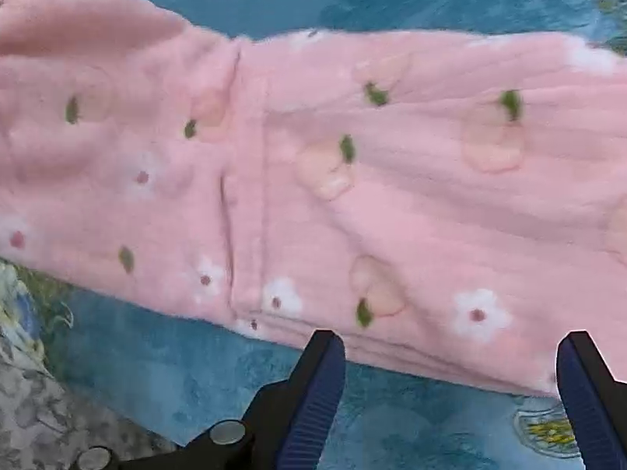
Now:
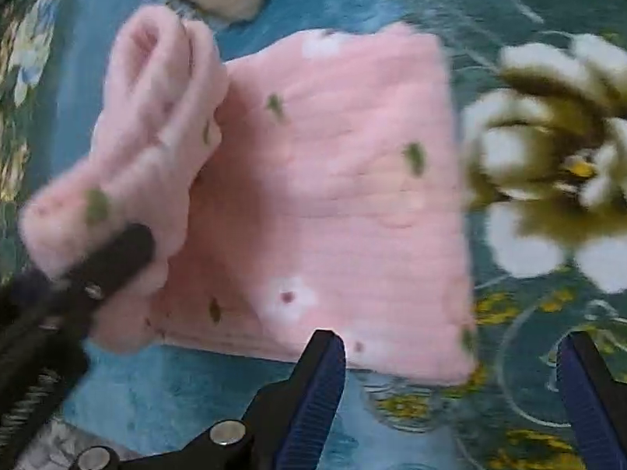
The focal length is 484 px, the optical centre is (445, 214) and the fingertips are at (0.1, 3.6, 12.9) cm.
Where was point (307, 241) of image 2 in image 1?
[517, 261]
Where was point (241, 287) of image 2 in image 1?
[410, 294]
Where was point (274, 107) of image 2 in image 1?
[508, 105]
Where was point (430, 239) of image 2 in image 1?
out of view
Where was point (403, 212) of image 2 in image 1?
out of view
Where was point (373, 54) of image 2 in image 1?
out of view
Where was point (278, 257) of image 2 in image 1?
[472, 270]
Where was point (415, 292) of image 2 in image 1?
out of view
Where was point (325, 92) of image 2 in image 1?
[585, 108]
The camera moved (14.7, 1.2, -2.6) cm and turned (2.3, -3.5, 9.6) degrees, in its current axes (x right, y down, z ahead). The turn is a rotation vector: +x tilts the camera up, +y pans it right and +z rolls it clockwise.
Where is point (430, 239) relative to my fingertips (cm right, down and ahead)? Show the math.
Same point in image 1: out of view, so can't triangulate
Depth ≈ 25.7 cm
Right of the camera = (x - centre x) * depth / focal length = (430 - 445) * 25.7 / 484 = -0.8 cm
Down from the camera = (y - centre y) * depth / focal length = (239 - 214) * 25.7 / 484 = 1.3 cm
From the fingertips = (right, down, depth) - fingertips = (-0.8, 1.3, 25.7) - (0.1, 3.6, 12.9) = (-0.9, -2.3, 12.8) cm
Between the fingers? no
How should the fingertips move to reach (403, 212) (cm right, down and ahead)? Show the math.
Same point in image 1: out of view, so can't triangulate
Depth ≈ 25.5 cm
Right of the camera = (x - centre x) * depth / focal length = (403 - 445) * 25.5 / 484 = -2.2 cm
Down from the camera = (y - centre y) * depth / focal length = (212 - 214) * 25.5 / 484 = -0.1 cm
From the fingertips = (right, down, depth) - fingertips = (-2.2, -0.1, 25.5) - (0.1, 3.6, 12.9) = (-2.3, -3.7, 12.6) cm
Between the fingers? no
